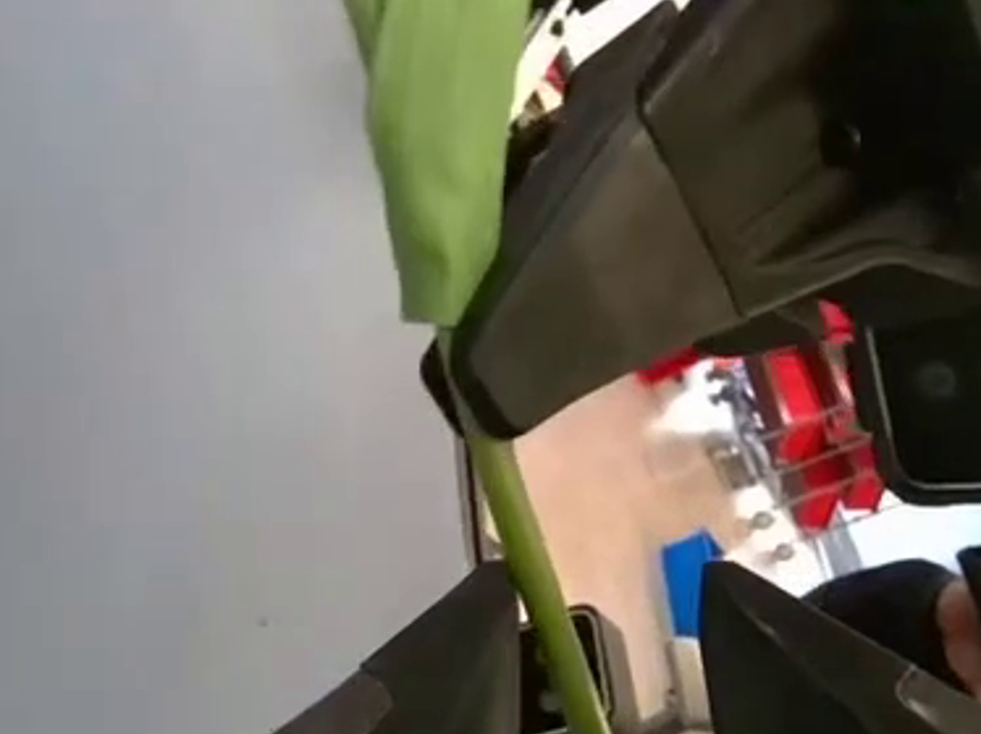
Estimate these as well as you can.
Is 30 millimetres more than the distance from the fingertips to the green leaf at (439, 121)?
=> No
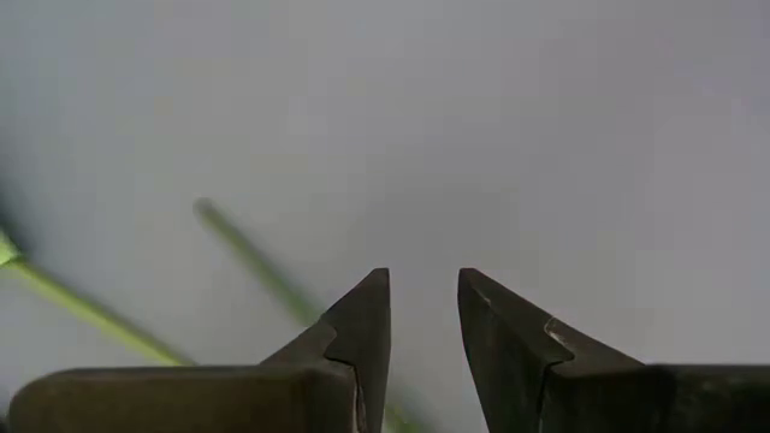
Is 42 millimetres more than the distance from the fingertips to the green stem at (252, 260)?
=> No
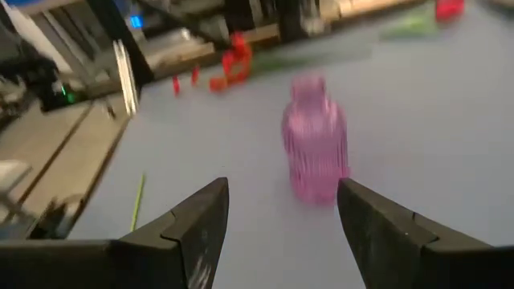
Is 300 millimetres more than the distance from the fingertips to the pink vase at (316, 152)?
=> Yes
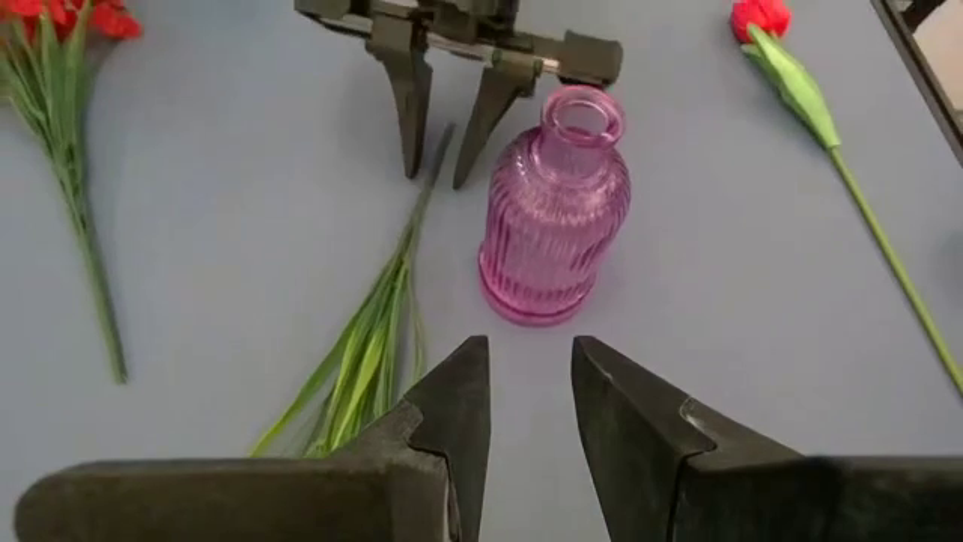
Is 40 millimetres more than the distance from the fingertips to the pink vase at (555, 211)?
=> No
